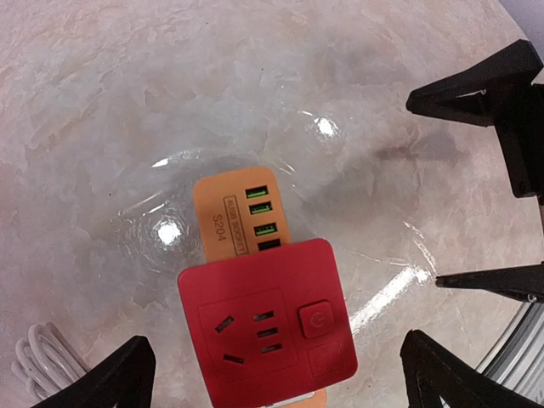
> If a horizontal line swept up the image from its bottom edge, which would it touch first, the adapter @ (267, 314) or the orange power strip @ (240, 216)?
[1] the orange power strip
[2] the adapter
2
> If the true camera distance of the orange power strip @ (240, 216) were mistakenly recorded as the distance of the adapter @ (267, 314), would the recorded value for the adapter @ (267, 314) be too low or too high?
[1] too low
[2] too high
2
